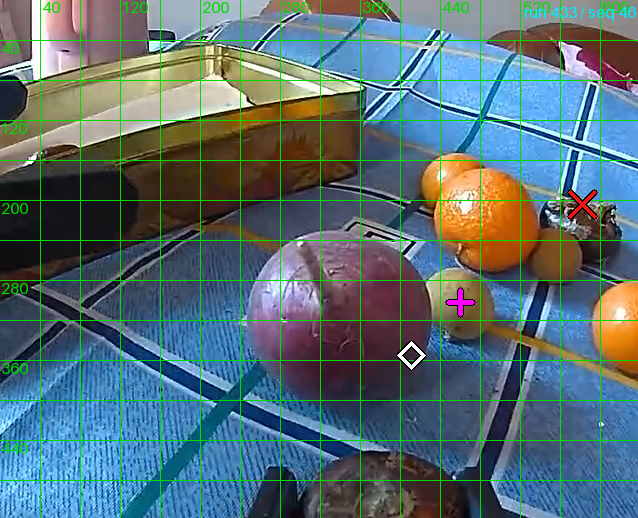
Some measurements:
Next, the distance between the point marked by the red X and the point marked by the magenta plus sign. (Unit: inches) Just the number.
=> 5
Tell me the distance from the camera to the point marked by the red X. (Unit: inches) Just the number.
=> 9
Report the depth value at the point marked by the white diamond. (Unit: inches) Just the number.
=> 5
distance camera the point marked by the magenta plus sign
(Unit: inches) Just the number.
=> 7
